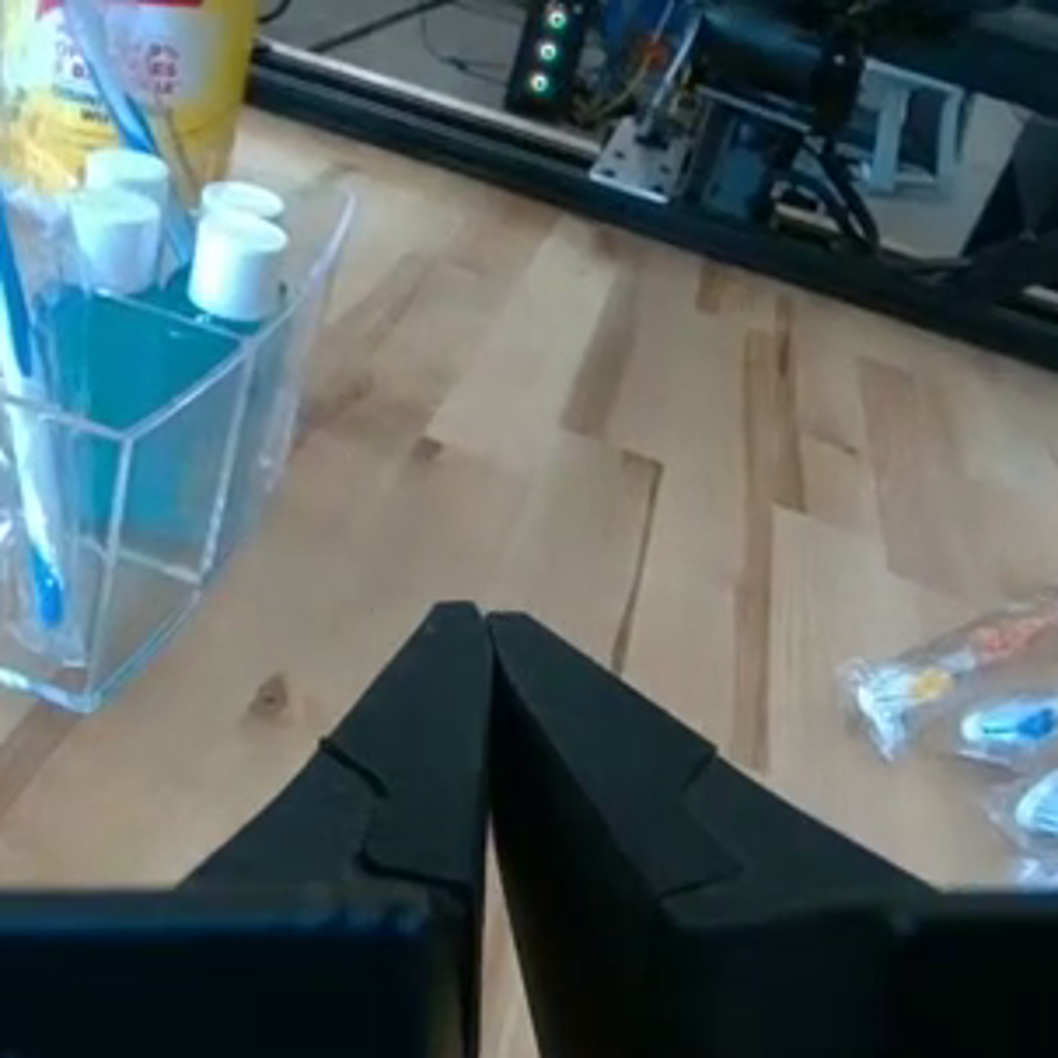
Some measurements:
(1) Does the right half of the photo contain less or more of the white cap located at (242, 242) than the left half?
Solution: less
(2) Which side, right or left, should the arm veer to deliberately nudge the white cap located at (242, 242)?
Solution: left
